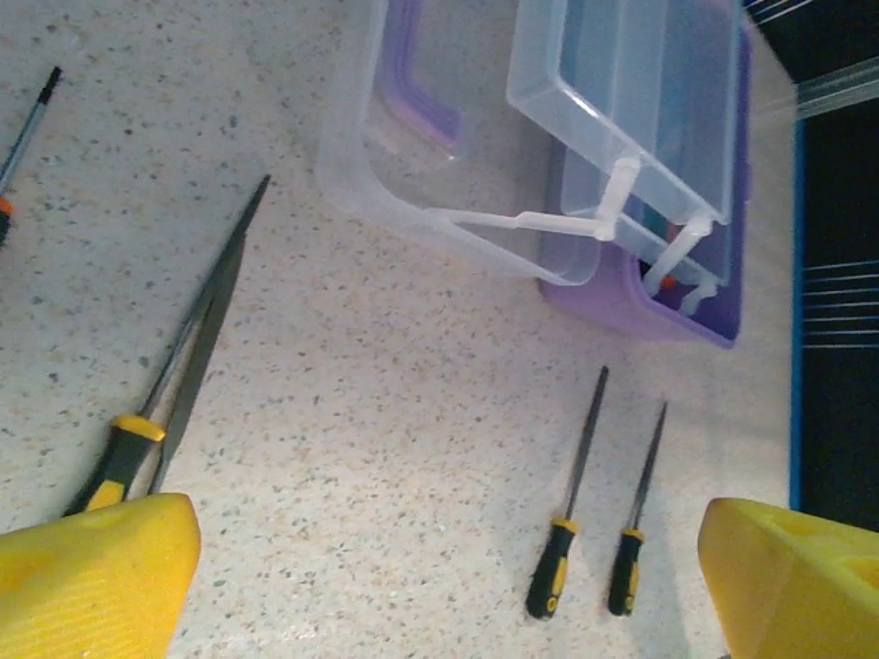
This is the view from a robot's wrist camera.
* **forward fingertip travel left to the orange-and-black-handled screwdriver at (37, 110) (cm):** 12.1
* **forward fingertip travel left to the yellow-and-black-handled screwdriver at (547, 582) (cm):** 15.1
* **the yellow-and-black-handled screwdriver at (547, 582) left or right of hand:** right
* **left or right from the jaws to the orange-and-black-handled screwdriver at (37, 110):** left
